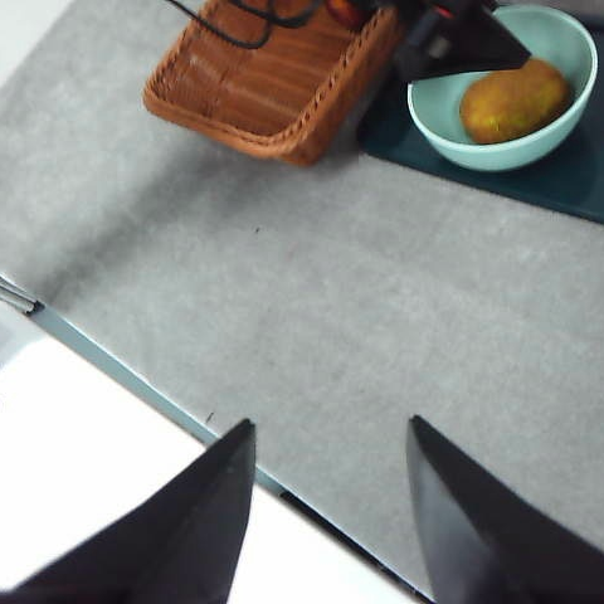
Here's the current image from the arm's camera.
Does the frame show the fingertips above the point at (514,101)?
no

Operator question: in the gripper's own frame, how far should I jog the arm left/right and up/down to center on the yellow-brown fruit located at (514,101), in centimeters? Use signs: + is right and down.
(12.3, -5.9)

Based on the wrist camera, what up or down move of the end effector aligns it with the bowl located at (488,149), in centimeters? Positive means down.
-3.1

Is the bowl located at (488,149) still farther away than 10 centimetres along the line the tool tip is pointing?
yes

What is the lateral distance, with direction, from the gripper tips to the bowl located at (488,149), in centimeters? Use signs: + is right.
10.2

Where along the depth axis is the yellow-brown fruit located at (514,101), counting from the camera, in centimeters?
37.8

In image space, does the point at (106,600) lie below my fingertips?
yes

